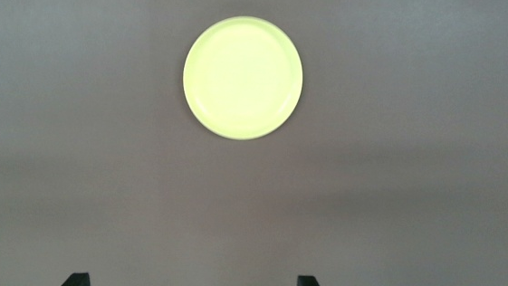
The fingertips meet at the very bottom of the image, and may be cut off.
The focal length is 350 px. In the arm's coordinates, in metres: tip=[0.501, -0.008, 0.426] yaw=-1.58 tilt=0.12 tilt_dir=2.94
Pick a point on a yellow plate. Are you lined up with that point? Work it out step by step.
Yellow plate: pixel (243, 71)
Spot straight below the gripper: (216, 134)
Error right in the image ≈ 0.043 m
Error up in the image ≈ 0.099 m
Image right, in the arm's axes = (cos(yaw), sin(yaw)) = (cos(-1.58), sin(-1.58)) = (-0.009, -1.000)
Image up, in the arm's axes = (-sin(yaw), cos(yaw)) = (1.000, -0.009)
Move = error right * image right + error up * image up = 0.043 * (-0.009, -1.000) + 0.099 * (1.000, -0.009) = (0.099, -0.044) m
New position = tip + move = (0.501, -0.008) + (0.099, -0.044) = (0.600, -0.052) m
Distance to move = sqrt(0.099^2 + (-0.044)^2) = 0.108 m
Lined up (within 0.02 m)? 0.108 >= 0.02, so no
